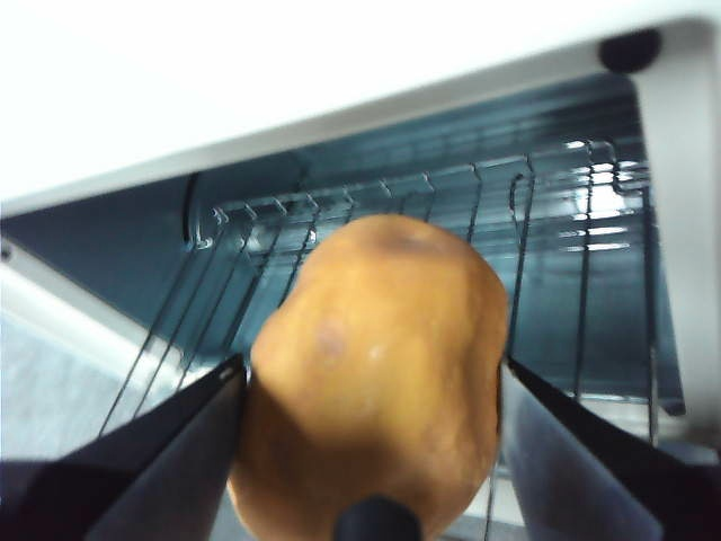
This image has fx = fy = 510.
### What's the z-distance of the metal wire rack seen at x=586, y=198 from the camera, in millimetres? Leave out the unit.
259

